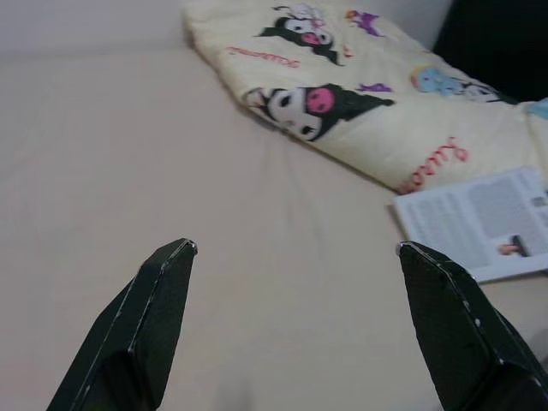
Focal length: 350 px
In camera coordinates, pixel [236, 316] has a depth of 0.384 m.
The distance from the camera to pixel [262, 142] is 0.603 m.
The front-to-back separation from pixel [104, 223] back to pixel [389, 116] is 0.103 m.
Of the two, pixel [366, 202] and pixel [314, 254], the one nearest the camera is pixel [314, 254].
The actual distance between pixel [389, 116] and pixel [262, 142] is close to 0.212 m.
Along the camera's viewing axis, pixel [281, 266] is 0.436 m out.
